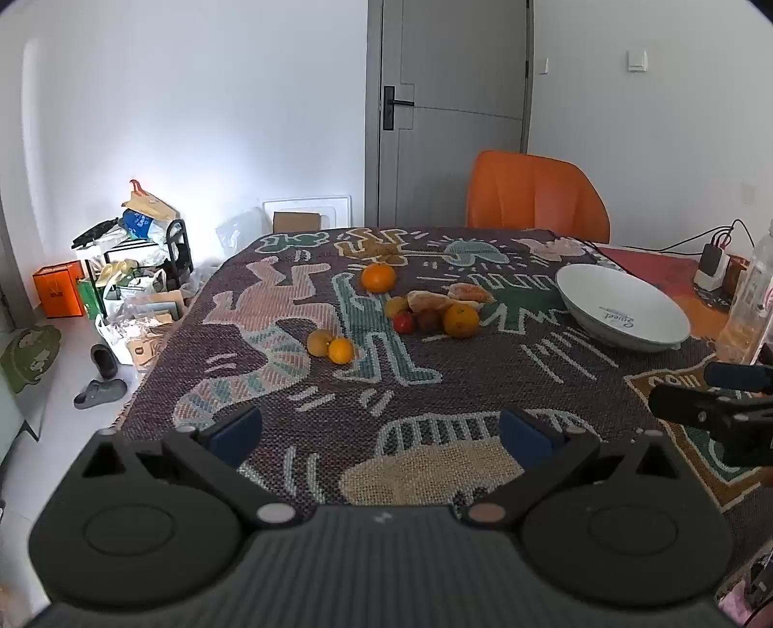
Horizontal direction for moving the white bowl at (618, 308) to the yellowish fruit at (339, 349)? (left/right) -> Left
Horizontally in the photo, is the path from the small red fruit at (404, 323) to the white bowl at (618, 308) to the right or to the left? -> Right
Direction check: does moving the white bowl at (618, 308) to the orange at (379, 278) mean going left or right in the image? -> Left
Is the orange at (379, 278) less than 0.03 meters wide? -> No
